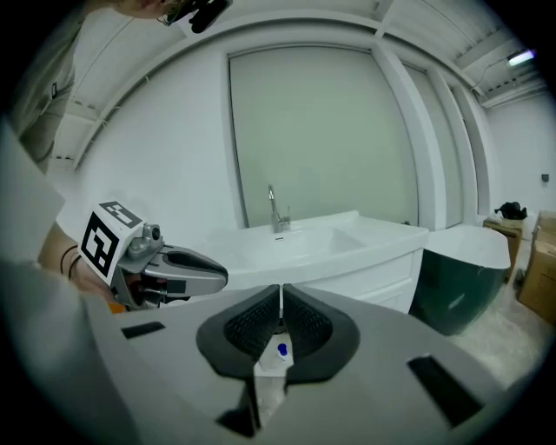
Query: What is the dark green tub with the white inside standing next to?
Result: It is standing next to the white sink cabinet.
Query: I need the actual distance from the sink seen at (321, 243) to the surface at (341, 160), not the on-screen one.
Result: 64.5 centimeters
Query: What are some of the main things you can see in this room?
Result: A sink with a faucet, a white cabinet, a green tub, cardboard boxes, a gripper with a black-and-white marker, and a person's arm.
Query: I want the one farther from the camera, the surface at (308, 279) or the surface at (308, 191).
Result: The surface at (308, 191)
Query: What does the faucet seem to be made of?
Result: It seems to be made of shiny, silver-coloured metal.
Query: Distance of the surface at (260, 187) from the lens?
Result: 91.4 centimeters
Query: Compare the depth of the surface at (301, 281) and the sink seen at (321, 243); which is closer to the camera?
Result: The surface at (301, 281)
